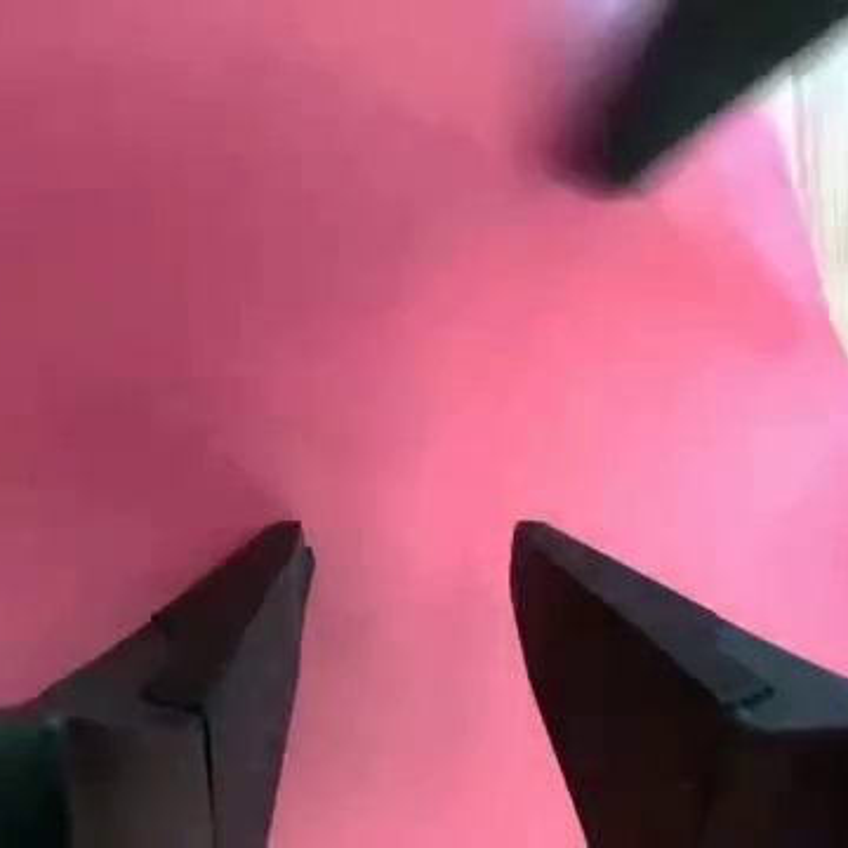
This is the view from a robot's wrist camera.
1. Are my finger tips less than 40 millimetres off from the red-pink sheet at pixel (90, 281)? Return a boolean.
false
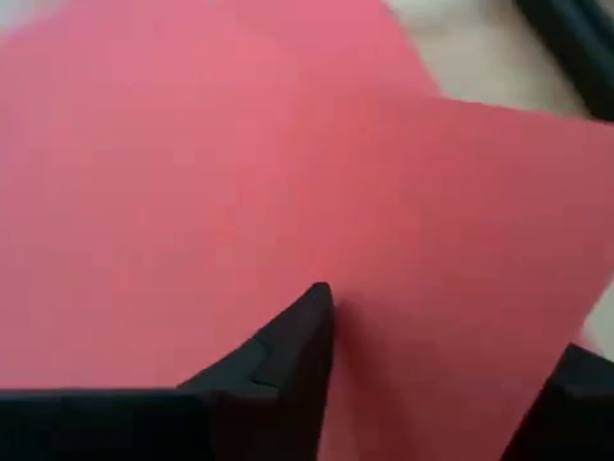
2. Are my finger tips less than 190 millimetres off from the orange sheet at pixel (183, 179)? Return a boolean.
true
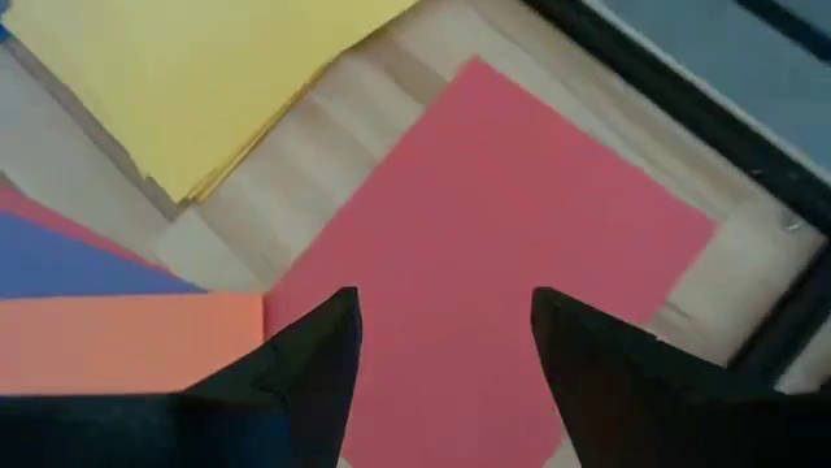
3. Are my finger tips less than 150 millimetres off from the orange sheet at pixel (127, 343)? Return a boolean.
false
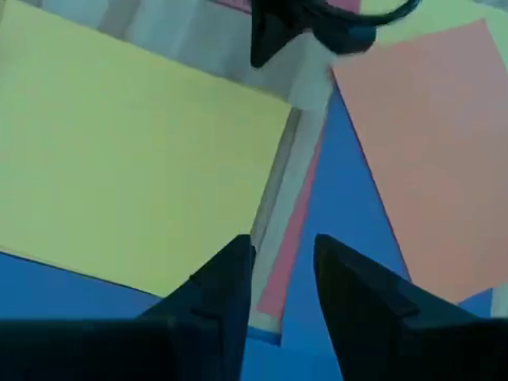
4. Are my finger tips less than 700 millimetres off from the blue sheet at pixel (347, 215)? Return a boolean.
true
